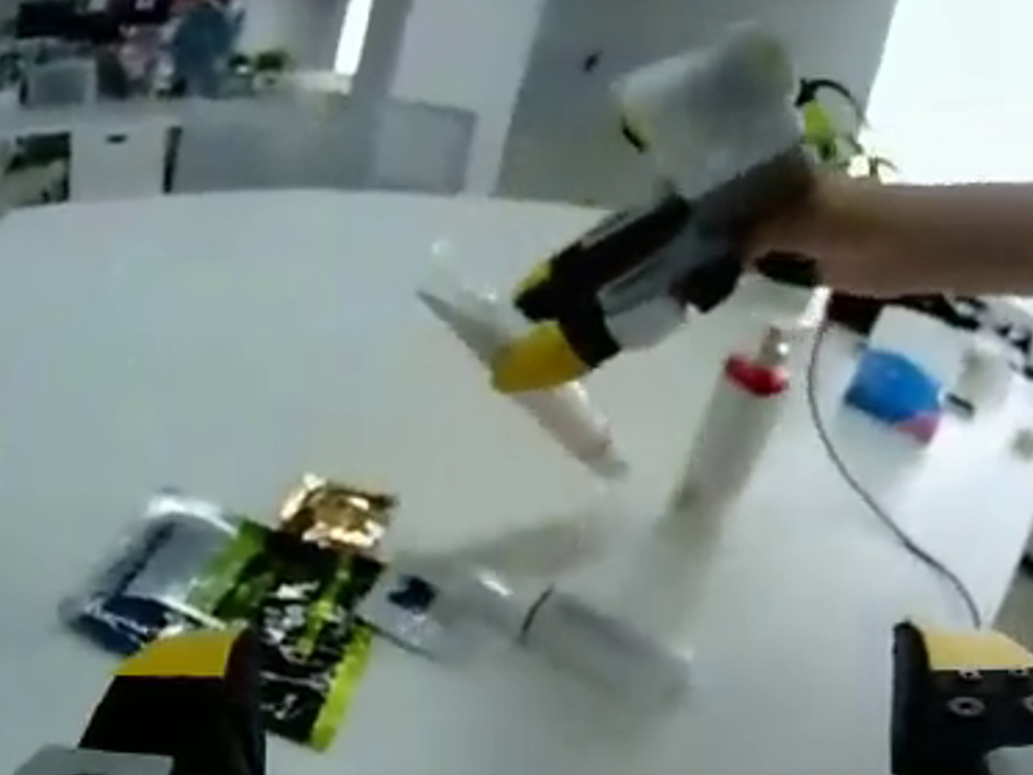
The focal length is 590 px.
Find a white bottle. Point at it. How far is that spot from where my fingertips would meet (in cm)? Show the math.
Where the fingertips would meet: pixel (547, 608), depth ~ 12.4 cm
White bottle: pixel (743, 408), depth ~ 34.1 cm
Forward = object depth - fingertip depth = 34.1 - 12.4 = 21.7 cm
Right of the fingertips ~ 11.3 cm
Down from the fingertips ~ -3.5 cm
Distance = sqrt(forward**2 + right**2 + down**2) = sqrt(21.7**2 + 11.3**2 + (-3.5)**2) = 24.7 cm
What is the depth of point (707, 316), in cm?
84.0
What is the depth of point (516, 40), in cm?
253.9
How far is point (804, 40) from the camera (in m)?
2.129
